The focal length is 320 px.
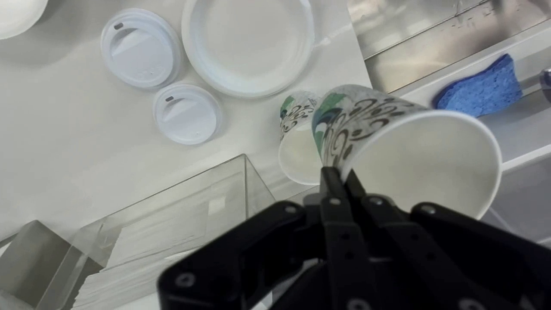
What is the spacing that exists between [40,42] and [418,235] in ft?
1.436

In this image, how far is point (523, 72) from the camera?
1.448 feet

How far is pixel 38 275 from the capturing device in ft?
1.545

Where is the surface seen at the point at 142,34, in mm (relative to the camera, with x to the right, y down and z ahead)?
(-151, -136, 352)

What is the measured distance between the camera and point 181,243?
0.417m

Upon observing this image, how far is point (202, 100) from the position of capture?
40.1 cm

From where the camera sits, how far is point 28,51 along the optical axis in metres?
0.364

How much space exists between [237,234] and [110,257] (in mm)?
454

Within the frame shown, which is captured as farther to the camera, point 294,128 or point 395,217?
point 294,128

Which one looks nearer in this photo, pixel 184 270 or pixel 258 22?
pixel 184 270

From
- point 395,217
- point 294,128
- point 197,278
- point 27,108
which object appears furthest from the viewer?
point 27,108

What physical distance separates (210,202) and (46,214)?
280mm

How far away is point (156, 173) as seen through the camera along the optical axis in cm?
47.8

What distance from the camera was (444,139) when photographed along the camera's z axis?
0.181 meters

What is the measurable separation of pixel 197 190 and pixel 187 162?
0.047 m

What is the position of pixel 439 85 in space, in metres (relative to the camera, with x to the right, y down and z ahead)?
(0.225, -0.100, 0.442)

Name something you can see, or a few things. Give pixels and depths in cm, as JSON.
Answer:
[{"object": "blue sponge", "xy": [482, 90], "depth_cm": 43.7}, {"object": "patterned white paper cup", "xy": [366, 116], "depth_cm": 17.1}]

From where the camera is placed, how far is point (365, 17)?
1.794 feet
